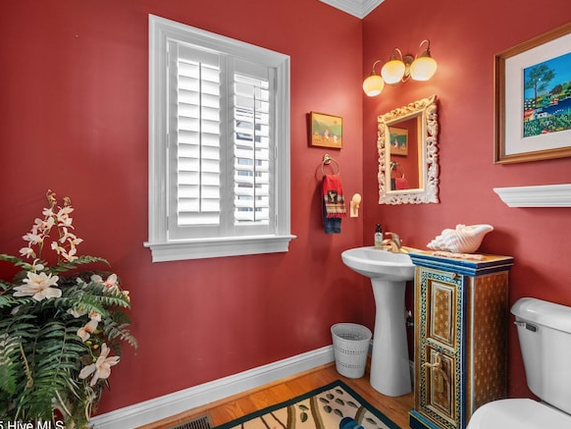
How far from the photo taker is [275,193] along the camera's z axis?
1.95m

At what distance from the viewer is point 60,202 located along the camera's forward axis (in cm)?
136

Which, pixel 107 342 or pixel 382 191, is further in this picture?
pixel 382 191

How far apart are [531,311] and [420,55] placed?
161 centimetres

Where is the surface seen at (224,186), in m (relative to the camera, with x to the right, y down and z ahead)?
(-0.39, -0.18, 1.75)

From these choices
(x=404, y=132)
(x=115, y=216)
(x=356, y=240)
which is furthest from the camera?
(x=356, y=240)

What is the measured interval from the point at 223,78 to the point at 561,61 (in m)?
1.69

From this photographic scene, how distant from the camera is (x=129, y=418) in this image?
4.99 feet

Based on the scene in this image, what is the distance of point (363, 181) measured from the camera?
7.67 ft

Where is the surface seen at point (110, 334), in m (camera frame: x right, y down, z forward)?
(-0.75, 0.51, 1.19)

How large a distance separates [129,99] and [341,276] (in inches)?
73.5

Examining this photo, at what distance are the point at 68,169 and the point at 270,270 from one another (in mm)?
1289

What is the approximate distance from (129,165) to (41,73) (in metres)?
0.56

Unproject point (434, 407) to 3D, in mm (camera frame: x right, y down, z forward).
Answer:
(760, 992, 1478)

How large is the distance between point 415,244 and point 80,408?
198cm

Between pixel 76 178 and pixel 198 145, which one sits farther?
pixel 198 145

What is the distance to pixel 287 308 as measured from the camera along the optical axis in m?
2.02

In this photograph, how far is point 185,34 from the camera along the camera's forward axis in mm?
1607

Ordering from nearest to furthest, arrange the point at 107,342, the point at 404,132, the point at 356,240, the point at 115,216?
the point at 107,342 → the point at 115,216 → the point at 404,132 → the point at 356,240

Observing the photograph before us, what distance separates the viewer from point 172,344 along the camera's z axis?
1.63 m

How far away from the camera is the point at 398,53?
1994 millimetres

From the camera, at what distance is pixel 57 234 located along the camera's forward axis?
136 centimetres
